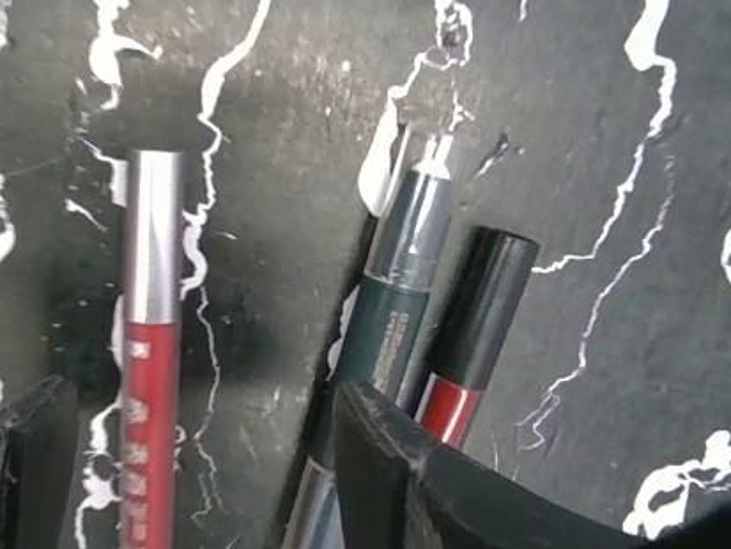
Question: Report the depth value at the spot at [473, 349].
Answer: 7.6 inches

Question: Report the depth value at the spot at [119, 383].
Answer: 7.3 inches

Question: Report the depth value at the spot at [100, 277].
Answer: 7.1 inches

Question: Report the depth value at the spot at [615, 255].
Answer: 8.2 inches

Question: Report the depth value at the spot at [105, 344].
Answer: 7.2 inches

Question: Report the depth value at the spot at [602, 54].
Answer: 7.8 inches

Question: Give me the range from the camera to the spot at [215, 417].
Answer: 7.6 inches

